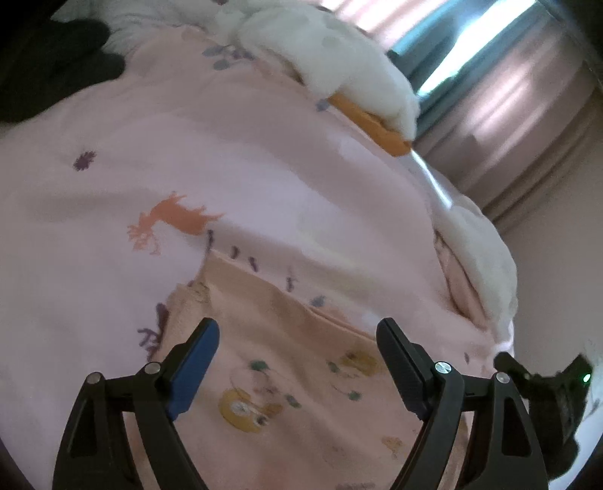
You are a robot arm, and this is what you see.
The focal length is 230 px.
depth check: the pink bed cover at pixel <234, 161> vs the peach baby garment at pixel <286, 362>, which is farther
Reply in plain English. My answer is the pink bed cover.
How far is the spot at <322, 403> from me, looking through this camera? Report lengths in centimetres. Reply in plain English. 13 centimetres, roughly.
Work out how far the spot at <433, 313> is from the camera's viewpoint. Report lengths in centimetres. Reply in plain English. The camera is 30 centimetres from the spot at <433, 313>.
Quick sanity check: the spot at <422, 275> more than 86 centimetres out from the camera? Reply YES or NO. NO
